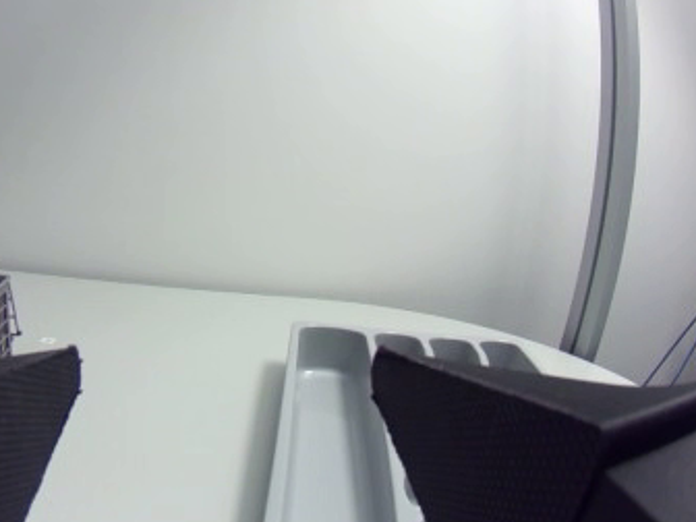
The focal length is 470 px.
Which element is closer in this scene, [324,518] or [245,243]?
[324,518]

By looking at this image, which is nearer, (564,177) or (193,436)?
(193,436)

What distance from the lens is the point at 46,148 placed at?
67.0cm

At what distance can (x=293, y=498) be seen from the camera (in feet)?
1.060

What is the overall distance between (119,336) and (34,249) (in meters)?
0.341

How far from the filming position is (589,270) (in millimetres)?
694

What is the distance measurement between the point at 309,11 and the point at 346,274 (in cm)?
46.3

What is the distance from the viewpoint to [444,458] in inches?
3.39

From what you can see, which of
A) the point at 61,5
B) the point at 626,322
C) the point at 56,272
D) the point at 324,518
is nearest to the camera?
the point at 324,518

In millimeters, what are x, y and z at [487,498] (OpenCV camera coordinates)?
(26, 40, 72)

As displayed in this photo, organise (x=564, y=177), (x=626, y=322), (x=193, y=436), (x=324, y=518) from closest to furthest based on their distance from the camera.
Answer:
(x=324, y=518) → (x=193, y=436) → (x=564, y=177) → (x=626, y=322)

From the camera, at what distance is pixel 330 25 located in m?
0.731

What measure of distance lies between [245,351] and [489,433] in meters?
0.525

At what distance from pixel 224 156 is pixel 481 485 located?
0.741m

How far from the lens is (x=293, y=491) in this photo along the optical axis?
0.331 metres

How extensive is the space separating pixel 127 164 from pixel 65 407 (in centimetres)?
71.9

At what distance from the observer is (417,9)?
0.754m

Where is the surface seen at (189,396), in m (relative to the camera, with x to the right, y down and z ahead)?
(-0.154, 0.139, 0.442)

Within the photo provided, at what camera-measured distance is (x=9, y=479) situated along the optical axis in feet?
0.206

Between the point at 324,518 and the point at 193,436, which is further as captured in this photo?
the point at 193,436

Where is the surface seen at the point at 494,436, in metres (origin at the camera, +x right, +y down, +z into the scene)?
(0.026, 0.029, 0.073)

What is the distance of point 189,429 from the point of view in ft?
1.271

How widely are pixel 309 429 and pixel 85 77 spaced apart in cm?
65.7
